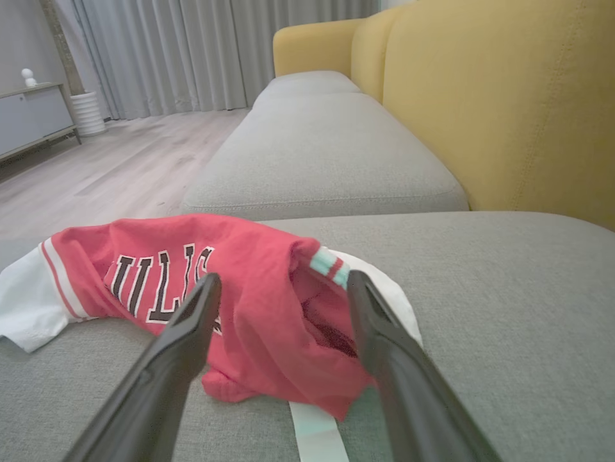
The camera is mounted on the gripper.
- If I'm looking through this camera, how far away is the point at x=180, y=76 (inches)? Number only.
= 133.4
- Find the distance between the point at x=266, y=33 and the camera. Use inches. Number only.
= 126.4
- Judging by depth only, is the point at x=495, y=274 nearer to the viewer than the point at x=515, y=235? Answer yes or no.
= yes
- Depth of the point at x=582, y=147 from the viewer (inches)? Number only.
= 18.8
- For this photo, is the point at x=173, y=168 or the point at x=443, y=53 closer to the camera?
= point at x=443, y=53
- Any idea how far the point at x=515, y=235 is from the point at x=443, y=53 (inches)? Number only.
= 22.9
